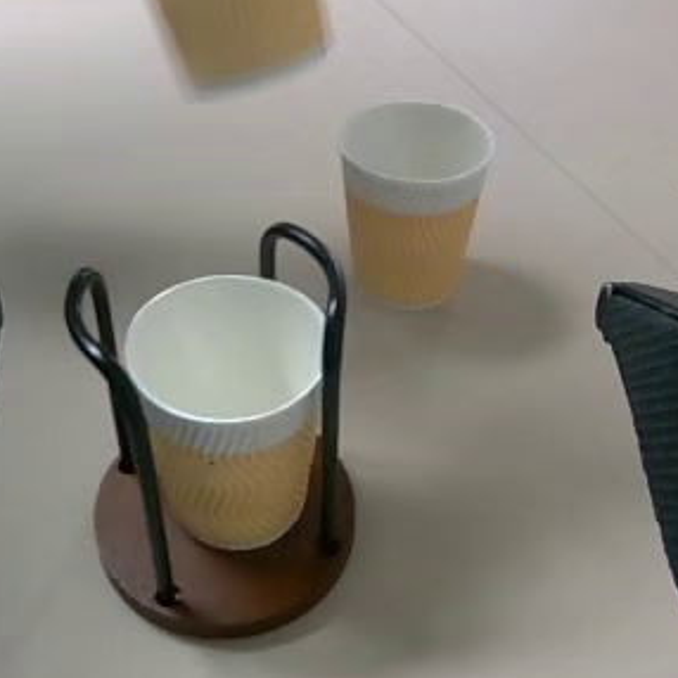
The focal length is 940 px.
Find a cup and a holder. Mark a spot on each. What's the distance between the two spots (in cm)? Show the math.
Cup: pixel (416, 160), depth ≈ 46.3 cm
Holder: pixel (190, 586), depth ≈ 34.4 cm
Difference across the image ≈ 19.8 cm
Depth difference = 46.3 - 34.4 = 11.9 cm
Distance = √(difference across the image² + depth difference²) = √(19.8² + 11.9²) = 23.1 cm
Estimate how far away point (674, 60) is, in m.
0.652
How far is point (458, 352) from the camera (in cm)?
43.8
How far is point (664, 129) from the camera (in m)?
0.581
